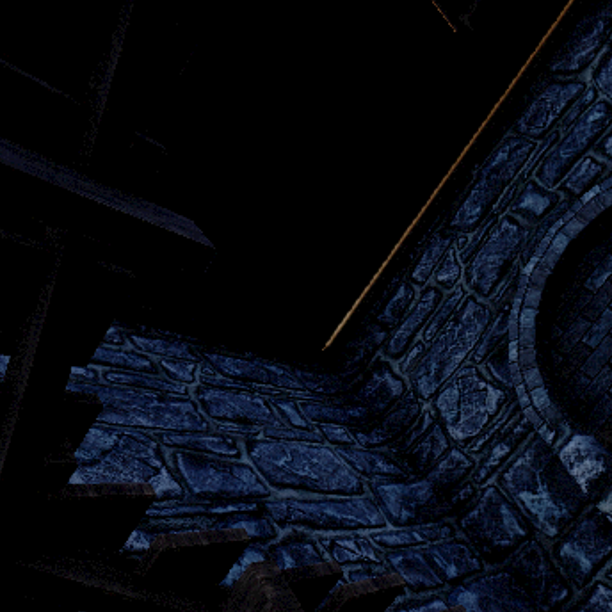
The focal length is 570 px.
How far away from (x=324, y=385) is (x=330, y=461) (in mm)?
1703

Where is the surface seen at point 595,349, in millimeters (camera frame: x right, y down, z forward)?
(3067, 468, 5623)

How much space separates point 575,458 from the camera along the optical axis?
16.2 ft

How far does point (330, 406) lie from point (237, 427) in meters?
1.78

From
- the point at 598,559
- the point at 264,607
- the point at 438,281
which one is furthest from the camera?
the point at 438,281

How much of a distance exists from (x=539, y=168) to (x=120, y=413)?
4.95 m

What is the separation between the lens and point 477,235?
650cm

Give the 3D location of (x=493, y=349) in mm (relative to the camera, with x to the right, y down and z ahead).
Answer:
(2085, 490, 6005)

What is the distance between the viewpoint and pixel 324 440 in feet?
18.8

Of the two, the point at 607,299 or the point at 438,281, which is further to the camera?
the point at 438,281

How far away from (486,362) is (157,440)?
354cm

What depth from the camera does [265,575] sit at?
167cm

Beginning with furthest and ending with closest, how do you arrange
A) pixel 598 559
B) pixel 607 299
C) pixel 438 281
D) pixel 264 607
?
pixel 438 281
pixel 607 299
pixel 598 559
pixel 264 607

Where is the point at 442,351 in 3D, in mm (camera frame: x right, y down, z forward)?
(1614, 542, 6446)

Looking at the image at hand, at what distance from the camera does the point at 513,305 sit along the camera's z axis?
5870mm

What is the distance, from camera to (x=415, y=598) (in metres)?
4.24

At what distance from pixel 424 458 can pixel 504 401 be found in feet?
3.68

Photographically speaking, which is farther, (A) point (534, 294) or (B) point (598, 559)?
(A) point (534, 294)

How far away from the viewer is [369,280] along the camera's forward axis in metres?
7.22

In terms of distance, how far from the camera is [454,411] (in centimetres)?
614

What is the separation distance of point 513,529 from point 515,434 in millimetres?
934

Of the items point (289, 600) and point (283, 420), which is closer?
point (289, 600)

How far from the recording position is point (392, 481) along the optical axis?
19.0 ft
